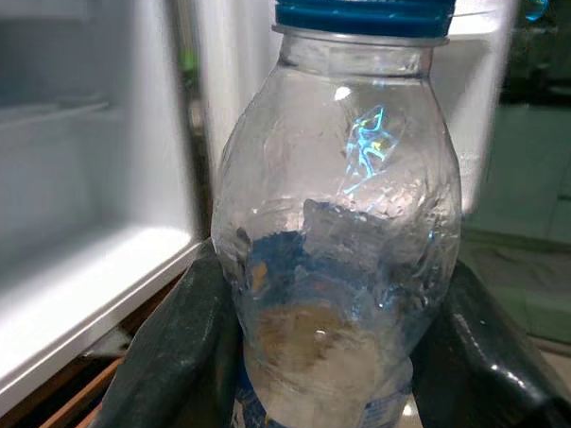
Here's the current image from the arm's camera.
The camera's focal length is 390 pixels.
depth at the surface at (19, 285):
45 cm
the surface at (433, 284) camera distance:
7 cm
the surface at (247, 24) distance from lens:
40 cm
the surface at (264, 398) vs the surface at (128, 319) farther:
the surface at (128, 319)
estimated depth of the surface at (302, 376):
7 cm
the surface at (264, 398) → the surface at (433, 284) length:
4 cm
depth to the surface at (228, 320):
7 cm
